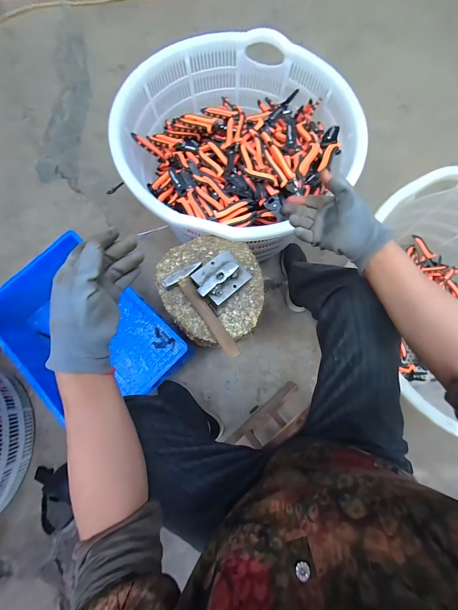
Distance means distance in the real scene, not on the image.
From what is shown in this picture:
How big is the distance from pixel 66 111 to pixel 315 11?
1.292 meters

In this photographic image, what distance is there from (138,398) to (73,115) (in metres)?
1.320

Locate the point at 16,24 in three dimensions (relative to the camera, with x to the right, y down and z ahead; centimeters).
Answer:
(-102.3, -134.6, 117.0)

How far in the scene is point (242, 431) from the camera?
0.683 metres

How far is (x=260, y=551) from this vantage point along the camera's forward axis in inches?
8.25

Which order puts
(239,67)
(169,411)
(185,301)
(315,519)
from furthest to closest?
(239,67), (185,301), (169,411), (315,519)

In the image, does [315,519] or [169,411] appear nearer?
[315,519]

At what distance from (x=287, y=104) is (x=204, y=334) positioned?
81.3cm

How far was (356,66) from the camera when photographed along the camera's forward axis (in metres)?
1.202

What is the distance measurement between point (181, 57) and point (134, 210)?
0.495 m

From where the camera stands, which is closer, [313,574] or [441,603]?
[441,603]

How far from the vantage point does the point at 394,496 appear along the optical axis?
186mm

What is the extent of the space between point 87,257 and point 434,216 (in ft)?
2.984

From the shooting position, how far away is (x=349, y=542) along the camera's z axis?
17.3 cm

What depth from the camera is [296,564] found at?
0.622ft

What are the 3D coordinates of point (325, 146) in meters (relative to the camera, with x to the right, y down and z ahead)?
(0.180, -0.293, 0.429)

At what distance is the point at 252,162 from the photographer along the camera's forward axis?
0.603m

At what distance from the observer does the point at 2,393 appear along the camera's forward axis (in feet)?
2.157

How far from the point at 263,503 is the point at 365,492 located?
0.122 m

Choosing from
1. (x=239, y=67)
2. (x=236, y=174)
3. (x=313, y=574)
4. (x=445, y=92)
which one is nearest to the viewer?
(x=313, y=574)

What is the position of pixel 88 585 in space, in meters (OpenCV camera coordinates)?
(-0.129, 0.259, 0.203)

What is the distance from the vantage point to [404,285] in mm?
283

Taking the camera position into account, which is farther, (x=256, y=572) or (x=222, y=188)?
(x=222, y=188)
